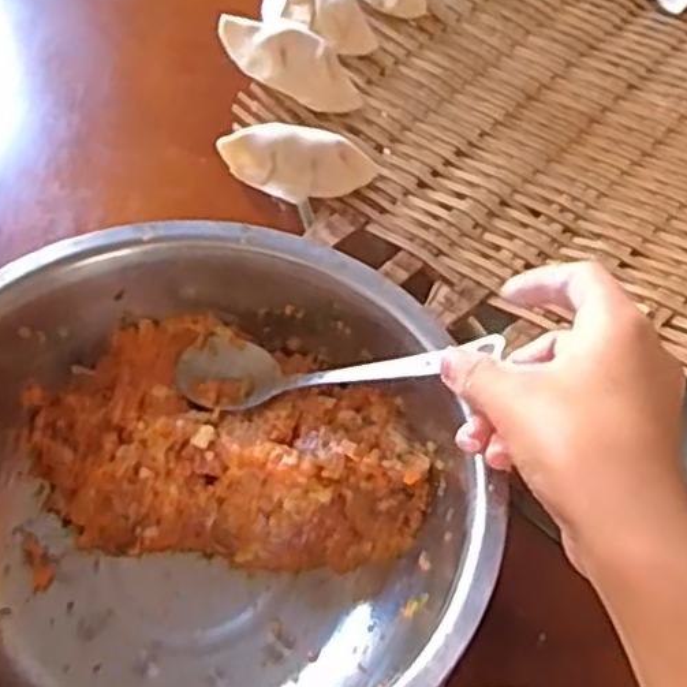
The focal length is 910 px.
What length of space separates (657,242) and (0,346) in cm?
31.5

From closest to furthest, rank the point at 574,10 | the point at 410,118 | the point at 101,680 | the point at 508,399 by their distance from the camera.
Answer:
the point at 508,399
the point at 101,680
the point at 410,118
the point at 574,10

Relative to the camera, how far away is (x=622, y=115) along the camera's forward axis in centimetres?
52.3

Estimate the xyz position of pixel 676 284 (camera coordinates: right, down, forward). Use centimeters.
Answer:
(15.8, -2.8, 43.3)

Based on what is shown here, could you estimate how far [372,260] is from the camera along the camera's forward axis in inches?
16.80

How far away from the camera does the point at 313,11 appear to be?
1.681 feet

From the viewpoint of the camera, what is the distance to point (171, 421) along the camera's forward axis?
1.275 feet

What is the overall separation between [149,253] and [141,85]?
23.8 cm

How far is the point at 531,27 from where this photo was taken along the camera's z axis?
0.562 m

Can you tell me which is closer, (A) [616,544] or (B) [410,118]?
(A) [616,544]

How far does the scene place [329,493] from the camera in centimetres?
38.4

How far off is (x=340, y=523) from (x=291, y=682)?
6.8cm

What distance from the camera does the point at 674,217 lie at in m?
0.468

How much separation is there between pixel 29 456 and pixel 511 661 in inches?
9.12

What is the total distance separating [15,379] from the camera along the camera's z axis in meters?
0.397

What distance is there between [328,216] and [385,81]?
0.116 metres

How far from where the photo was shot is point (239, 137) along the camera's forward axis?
0.443 m

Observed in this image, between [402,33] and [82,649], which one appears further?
[402,33]

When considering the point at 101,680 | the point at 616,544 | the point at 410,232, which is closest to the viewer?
the point at 616,544

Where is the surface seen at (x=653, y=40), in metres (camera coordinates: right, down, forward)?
(0.193, -0.188, 0.569)

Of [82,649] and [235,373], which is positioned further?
[235,373]

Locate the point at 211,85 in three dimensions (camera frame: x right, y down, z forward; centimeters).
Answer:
(-8.7, -17.0, 59.9)

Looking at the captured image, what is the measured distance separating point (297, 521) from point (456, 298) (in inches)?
4.88
